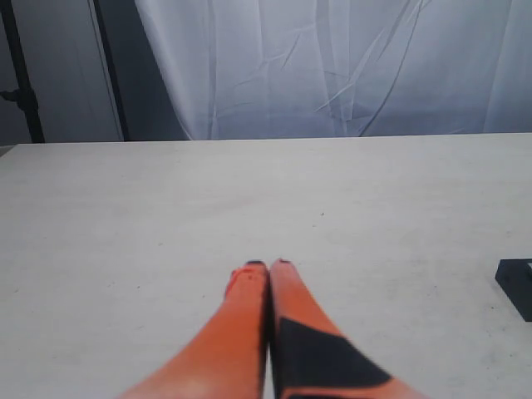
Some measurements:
I'm aiming for the black network box near column 517, row 288: left or right from here? Use a full sentence.
Answer: To reach the black network box near column 517, row 288, the hand has to go right.
How far forward must the end effector still travel before its fingertips come level with the black network box near column 517, row 288? [cm] Use a full sentence.
Answer: The forward offset of the black network box near column 517, row 288 from the gripper's fingertips along the tool axis is 20.7 cm.
